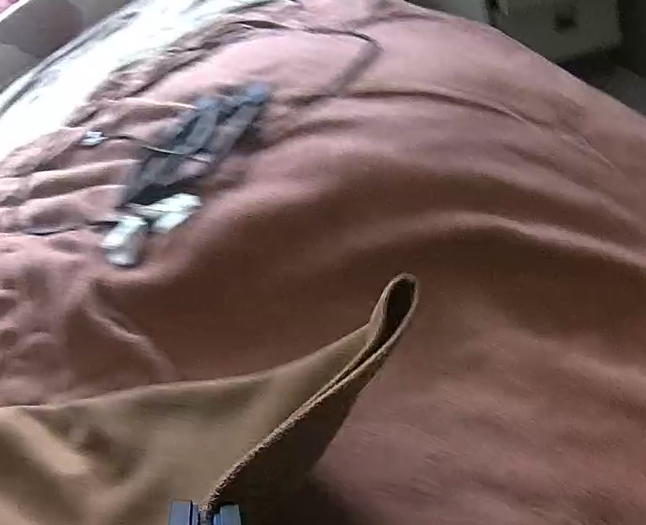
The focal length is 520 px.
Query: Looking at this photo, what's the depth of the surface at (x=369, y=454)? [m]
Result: 0.209 m
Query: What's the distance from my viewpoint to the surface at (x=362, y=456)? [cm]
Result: 20.8 cm
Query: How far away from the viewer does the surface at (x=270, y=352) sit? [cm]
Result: 26.8 cm
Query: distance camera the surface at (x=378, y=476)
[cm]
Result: 20.0 cm
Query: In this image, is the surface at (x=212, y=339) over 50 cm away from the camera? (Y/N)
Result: N
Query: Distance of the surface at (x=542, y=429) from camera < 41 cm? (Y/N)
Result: Y
